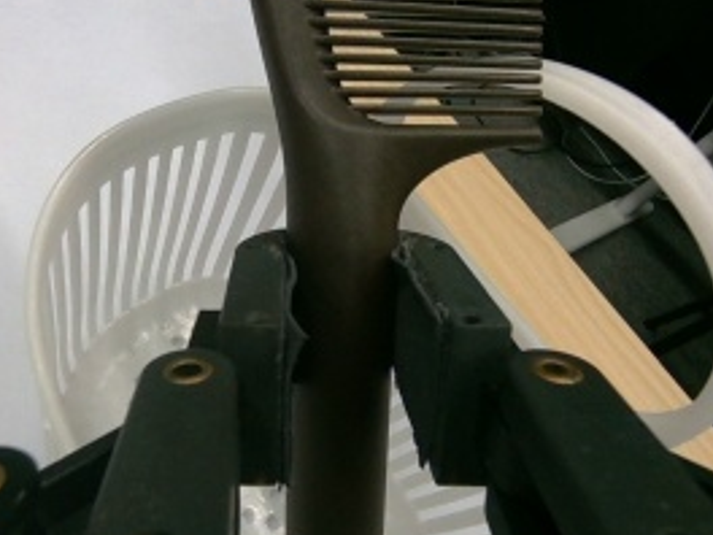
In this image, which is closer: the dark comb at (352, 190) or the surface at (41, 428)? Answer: The dark comb at (352, 190) is in front.
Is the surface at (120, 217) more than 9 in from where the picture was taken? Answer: No.
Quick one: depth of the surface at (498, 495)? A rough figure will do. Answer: Estimated at 7 cm.
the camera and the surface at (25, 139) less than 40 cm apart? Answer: Yes.
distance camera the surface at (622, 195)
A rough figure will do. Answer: I'd estimate 157 cm.
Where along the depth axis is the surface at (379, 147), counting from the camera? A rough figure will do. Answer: 8 cm or so.
